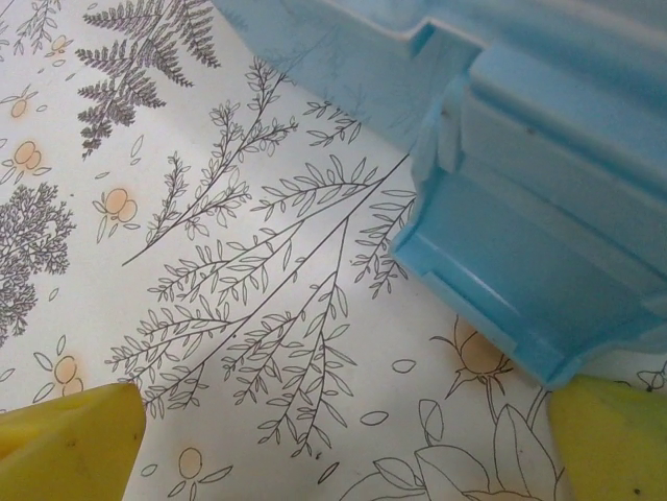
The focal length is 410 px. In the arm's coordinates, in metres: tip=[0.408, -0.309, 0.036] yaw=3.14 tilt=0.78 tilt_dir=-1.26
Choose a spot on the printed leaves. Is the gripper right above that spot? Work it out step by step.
Printed leaves: pixel (262, 281)
Spot straight below the gripper: (362, 395)
Gap right in the image ≈ -0.030 m
Gap up in the image ≈ 0.033 m
Image right, in the arm's axes = (cos(yaw), sin(yaw)) = (cos(3.14), sin(3.14)) = (-1.000, 0.002)
Image up, in the arm's axes = (-sin(yaw), cos(yaw)) = (-0.002, -1.000)
Move = gap right × image right + gap up × image up = -0.030 × (-1.000, 0.002) + 0.033 × (-0.002, -1.000) = (0.030, -0.033) m
Goal = tip + move = (0.408, -0.309) + (0.030, -0.033) = (0.438, -0.342) m
Distance to move = √(0.030² + (-0.033)²) = 0.045 m
Lined up (within 0.02 m)? 0.045 ≥ 0.02, so no
